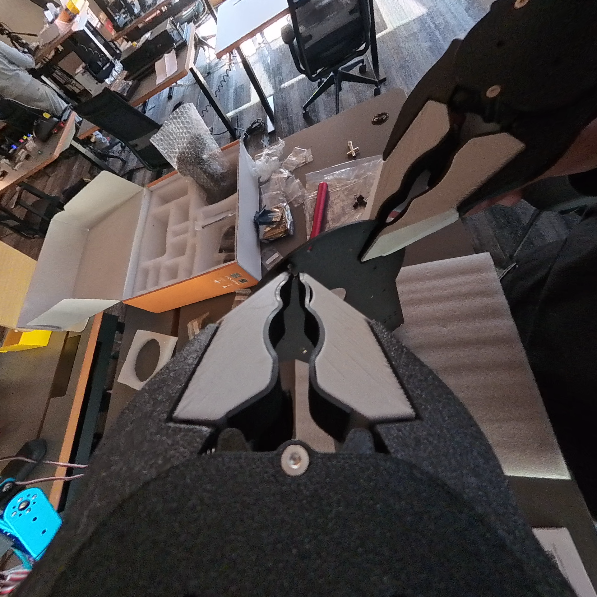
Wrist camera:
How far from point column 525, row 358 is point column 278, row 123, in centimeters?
About 281.5 cm.

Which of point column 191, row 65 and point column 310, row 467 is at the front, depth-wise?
Point column 310, row 467.

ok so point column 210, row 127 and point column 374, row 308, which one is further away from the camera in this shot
Point column 210, row 127.

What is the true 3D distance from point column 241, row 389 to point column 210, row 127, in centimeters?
About 354.6 cm.

